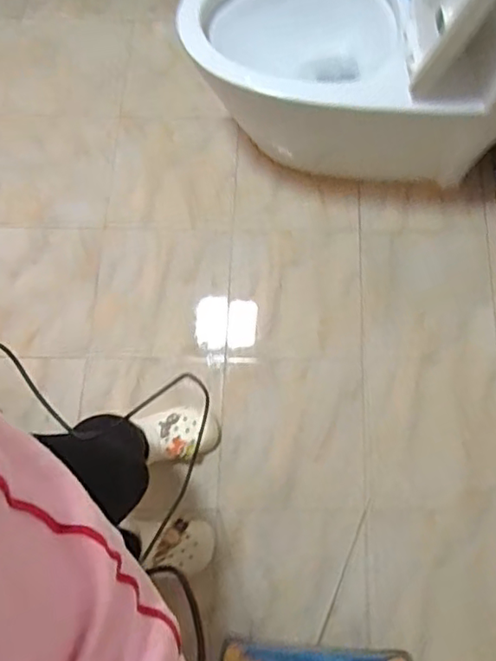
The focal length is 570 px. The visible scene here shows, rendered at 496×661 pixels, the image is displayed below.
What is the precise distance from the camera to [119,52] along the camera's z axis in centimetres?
149.9

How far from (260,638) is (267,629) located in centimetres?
2.0

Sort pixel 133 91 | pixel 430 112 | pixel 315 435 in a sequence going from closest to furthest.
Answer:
pixel 430 112, pixel 315 435, pixel 133 91

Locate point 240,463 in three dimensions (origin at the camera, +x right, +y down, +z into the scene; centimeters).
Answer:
(-1.1, 27.0, 126.0)

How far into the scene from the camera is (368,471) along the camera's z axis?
123.2 cm

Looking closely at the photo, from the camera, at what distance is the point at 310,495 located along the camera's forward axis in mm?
1238

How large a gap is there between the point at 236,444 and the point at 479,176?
32.92 inches

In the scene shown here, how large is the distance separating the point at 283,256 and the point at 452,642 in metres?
0.844

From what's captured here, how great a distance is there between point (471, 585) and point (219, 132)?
1.138m

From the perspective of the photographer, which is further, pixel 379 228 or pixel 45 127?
pixel 45 127

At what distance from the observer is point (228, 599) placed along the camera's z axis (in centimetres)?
119.8

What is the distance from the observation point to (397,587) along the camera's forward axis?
1.182 m

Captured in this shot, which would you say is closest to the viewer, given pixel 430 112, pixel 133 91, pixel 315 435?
pixel 430 112

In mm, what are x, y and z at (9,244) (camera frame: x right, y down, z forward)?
(-555, -211, 1392)

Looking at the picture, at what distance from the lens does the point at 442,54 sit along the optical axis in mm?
813

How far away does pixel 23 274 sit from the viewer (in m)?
1.385

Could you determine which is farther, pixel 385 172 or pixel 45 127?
pixel 45 127

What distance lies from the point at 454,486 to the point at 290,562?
36.7 cm

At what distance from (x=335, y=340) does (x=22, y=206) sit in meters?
0.804

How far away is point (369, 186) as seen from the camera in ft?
4.292

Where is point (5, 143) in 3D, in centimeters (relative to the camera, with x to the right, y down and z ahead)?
(-61.3, -48.2, 146.3)

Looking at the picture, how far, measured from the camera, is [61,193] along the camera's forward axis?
4.566 feet

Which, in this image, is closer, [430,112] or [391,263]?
[430,112]
